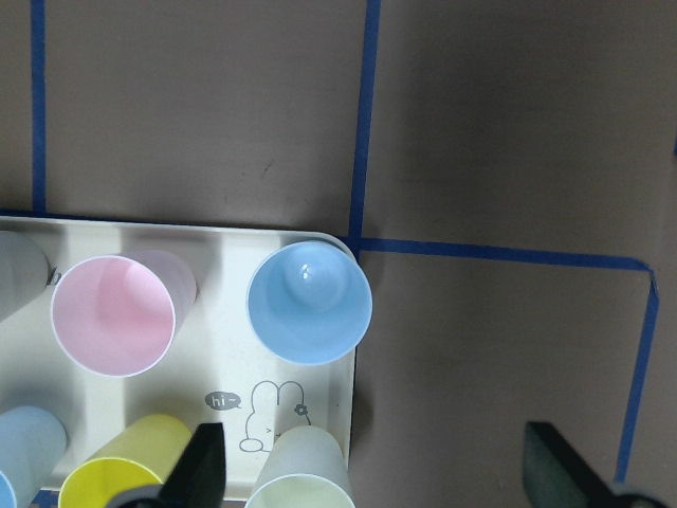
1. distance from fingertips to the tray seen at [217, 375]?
About 26.1 cm from the tray.
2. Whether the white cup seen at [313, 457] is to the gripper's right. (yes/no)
No.
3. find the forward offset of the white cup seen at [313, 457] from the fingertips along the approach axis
Looks like 17.2 cm.
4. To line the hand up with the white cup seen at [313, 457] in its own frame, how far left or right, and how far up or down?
Go 3.3 cm left and 10.3 cm down.
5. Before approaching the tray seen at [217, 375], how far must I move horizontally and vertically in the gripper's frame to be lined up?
Move 11.3 cm left and 6.4 cm down.
